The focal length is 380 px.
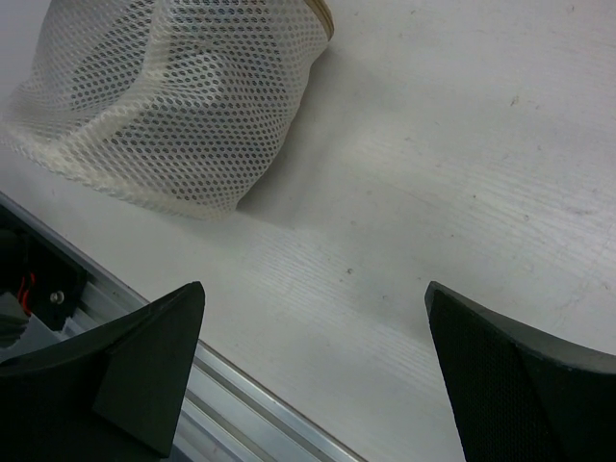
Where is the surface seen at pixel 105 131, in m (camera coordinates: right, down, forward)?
(-0.114, -0.058, 0.204)

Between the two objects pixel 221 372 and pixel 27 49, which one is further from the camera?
pixel 27 49

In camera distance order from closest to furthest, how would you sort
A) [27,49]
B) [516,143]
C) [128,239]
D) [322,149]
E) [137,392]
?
1. [137,392]
2. [516,143]
3. [322,149]
4. [128,239]
5. [27,49]

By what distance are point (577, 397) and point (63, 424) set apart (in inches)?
3.52

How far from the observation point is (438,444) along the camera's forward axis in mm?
249

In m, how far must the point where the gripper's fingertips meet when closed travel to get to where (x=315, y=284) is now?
0.142

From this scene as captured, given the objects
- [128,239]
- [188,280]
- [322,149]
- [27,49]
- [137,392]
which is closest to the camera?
[137,392]

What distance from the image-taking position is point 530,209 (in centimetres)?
23.9

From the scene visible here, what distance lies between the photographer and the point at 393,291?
267 mm

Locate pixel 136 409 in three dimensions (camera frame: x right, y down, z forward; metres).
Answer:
(-0.045, 0.043, 0.093)

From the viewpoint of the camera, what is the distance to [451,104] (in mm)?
262

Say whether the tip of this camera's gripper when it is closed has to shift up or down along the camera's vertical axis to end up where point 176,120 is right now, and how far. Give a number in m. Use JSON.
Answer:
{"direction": "up", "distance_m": 0.085}

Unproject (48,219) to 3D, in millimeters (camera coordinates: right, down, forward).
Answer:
(-297, -19, 416)

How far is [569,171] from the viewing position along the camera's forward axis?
233 millimetres

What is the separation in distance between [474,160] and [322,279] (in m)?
0.136

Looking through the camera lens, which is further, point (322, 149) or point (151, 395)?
point (322, 149)

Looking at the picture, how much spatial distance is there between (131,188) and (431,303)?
17.8 centimetres

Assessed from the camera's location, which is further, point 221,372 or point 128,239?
point 128,239

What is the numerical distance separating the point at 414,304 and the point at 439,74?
0.163 m

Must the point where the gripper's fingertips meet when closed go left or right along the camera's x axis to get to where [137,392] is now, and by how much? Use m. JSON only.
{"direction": "left", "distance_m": 0.043}

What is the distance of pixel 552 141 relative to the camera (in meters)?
0.237

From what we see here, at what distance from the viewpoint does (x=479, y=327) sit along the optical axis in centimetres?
10.0

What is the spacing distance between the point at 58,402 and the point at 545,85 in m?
0.290

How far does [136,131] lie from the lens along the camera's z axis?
210 mm

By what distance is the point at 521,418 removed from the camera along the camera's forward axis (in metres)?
0.080

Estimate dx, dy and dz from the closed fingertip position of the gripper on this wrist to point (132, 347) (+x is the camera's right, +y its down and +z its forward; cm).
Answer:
(-4.3, 0.9, -5.8)

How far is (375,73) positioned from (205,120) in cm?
13.6
